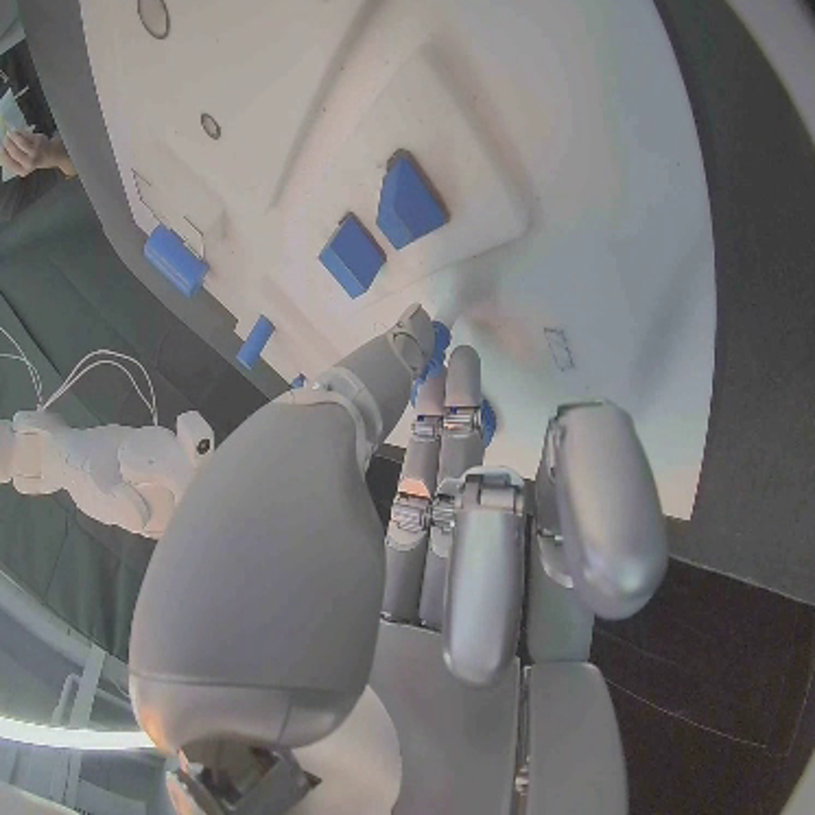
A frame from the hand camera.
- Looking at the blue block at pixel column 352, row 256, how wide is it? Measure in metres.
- 0.021 m
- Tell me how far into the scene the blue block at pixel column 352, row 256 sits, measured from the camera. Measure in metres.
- 0.105 m
